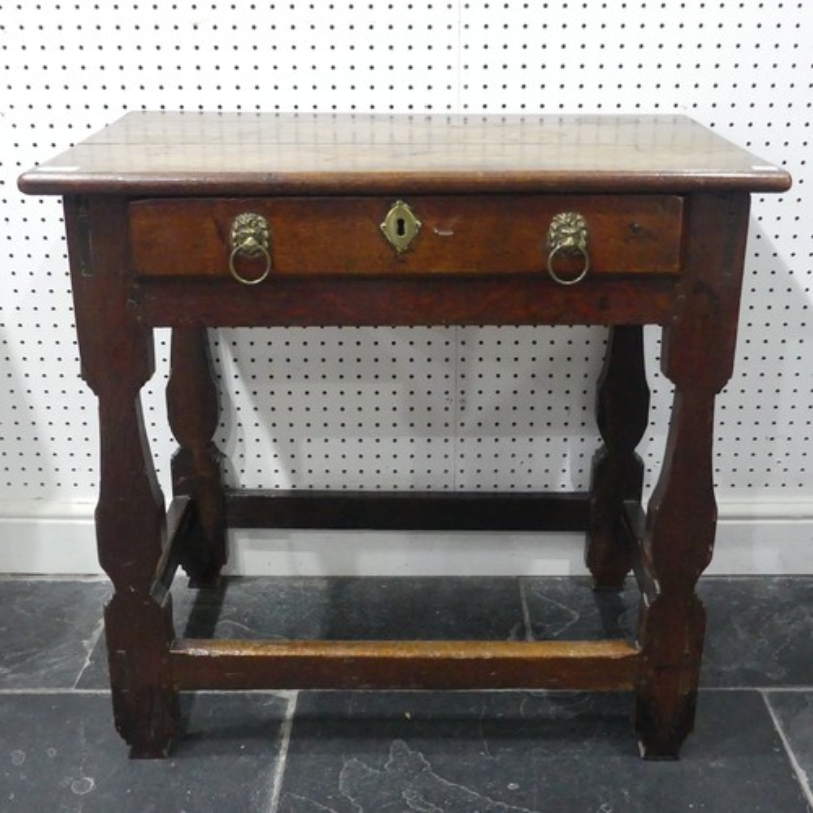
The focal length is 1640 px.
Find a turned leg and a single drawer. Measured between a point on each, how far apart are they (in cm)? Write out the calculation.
Turned leg: at (690, 472), depth ≈ 180.3 cm
Single drawer: at (433, 239), depth ≈ 168.5 cm
Difference in the image plane ≈ 37.4 cm
Depth difference = 180.3 − 168.5 = 11.8 cm
Distance = √(difference in the image plane² + depth difference²) = √(37.4² + 11.8²) = 39.2 cm
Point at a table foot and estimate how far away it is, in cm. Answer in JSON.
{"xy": [142, 675], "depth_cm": 189.2}
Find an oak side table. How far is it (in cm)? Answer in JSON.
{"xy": [404, 269], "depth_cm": 169.4}
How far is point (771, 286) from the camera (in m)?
2.164
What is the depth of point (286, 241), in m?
1.683
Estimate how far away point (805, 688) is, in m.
2.055
